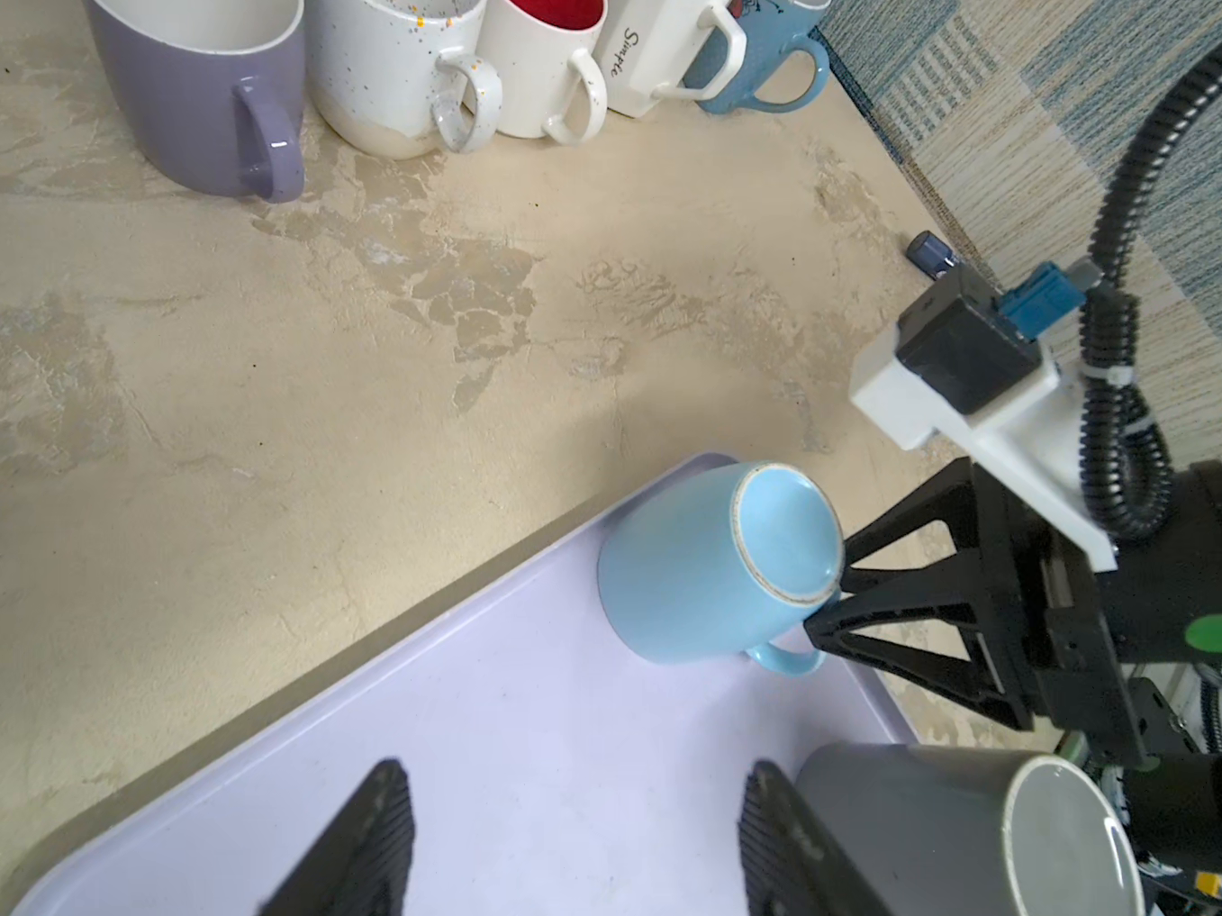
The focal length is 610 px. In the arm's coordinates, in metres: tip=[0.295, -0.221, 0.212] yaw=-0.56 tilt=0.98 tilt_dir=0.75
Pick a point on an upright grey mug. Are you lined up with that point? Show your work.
Upright grey mug: pixel (969, 856)
Going straight down, the gripper lands at: (412, 786)
Gap right in the picture ≈ 0.198 m
Gap up in the picture ≈ -0.024 m
Picture right, in the arm's axes = (cos(yaw), sin(yaw)) = (cos(-0.56), sin(-0.56)) = (0.847, -0.531)
Picture up, in the arm's axes = (-sin(yaw), cos(yaw)) = (0.531, 0.847)
Move = gap right × picture right + gap up × picture up = 0.198 × (0.847, -0.531) + (-0.024) × (0.531, 0.847) = (0.155, -0.125) m
Goal = tip + move = (0.295, -0.221) + (0.155, -0.125) = (0.450, -0.346) m
Length of the move = √(0.155² + (-0.125)²) = 0.199 m
Lined up (within 0.02 m)? 0.199 ≥ 0.02, so no
